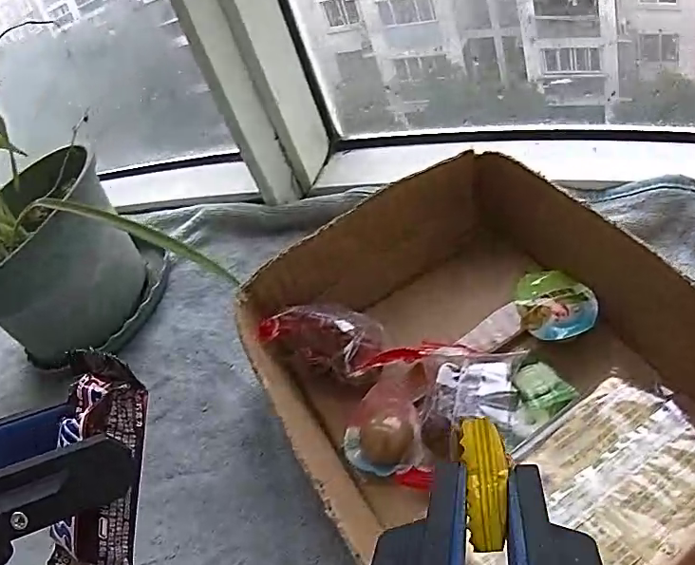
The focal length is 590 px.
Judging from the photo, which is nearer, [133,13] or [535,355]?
[535,355]

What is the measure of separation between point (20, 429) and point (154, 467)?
0.577 feet

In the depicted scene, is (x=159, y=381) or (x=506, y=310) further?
(x=159, y=381)

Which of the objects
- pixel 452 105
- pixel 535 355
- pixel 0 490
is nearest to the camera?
pixel 0 490

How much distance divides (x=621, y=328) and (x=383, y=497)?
0.146 meters

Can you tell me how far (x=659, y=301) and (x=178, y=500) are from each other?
274mm

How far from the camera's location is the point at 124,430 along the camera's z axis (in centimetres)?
16.7

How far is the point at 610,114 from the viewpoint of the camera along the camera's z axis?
0.354 meters

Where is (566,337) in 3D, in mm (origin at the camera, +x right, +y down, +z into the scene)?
(106, 26, 270)

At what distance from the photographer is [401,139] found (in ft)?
1.410

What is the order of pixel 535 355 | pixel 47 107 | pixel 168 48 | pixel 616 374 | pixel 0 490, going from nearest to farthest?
pixel 0 490
pixel 616 374
pixel 535 355
pixel 168 48
pixel 47 107

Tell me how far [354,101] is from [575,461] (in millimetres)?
309

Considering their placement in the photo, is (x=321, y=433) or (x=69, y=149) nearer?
(x=321, y=433)

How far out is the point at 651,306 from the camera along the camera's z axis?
0.244 metres

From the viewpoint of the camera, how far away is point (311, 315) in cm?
29.7

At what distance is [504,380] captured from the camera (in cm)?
25.8

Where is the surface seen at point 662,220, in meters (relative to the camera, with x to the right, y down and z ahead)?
(0.185, -0.040, 0.312)

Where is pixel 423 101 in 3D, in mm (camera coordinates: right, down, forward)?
(50, -130, 403)

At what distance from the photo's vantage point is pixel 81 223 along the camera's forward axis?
374 millimetres

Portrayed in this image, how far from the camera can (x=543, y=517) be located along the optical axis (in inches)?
3.66

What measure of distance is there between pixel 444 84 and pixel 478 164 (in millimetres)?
92

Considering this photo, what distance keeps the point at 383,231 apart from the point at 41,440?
21.8 cm

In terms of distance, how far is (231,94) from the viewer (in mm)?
377
